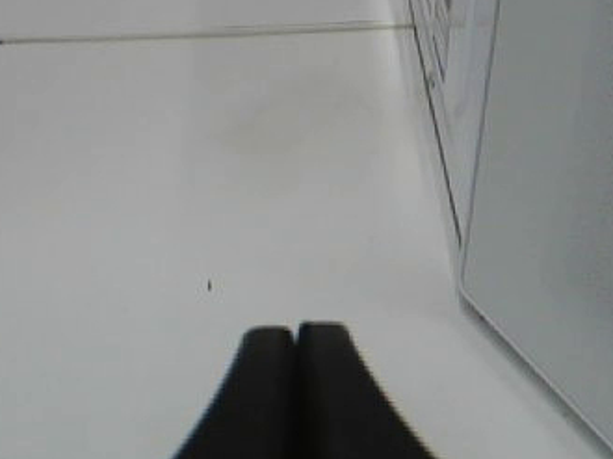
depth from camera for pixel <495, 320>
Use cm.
39.9 cm.

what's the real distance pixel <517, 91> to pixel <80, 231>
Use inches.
9.5 in.

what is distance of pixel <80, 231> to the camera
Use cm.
46.6 cm.

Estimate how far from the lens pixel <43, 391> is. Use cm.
39.0 cm.

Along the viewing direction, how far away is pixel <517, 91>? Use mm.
328 mm.

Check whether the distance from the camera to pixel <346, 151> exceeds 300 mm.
Yes.

